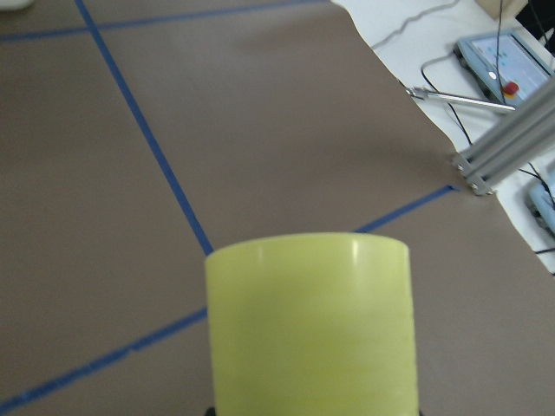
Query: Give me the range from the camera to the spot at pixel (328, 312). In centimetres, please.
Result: The depth is 11.3 centimetres.
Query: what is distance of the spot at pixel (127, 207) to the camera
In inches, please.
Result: Approximately 16.3 inches.
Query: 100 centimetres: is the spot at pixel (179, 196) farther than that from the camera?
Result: no
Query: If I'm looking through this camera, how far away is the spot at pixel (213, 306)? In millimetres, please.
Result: About 134 millimetres from the camera.
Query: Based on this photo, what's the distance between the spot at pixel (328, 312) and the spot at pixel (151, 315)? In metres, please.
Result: That's roughly 0.297 metres.
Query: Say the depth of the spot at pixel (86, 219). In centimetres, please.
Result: That's 39.5 centimetres.
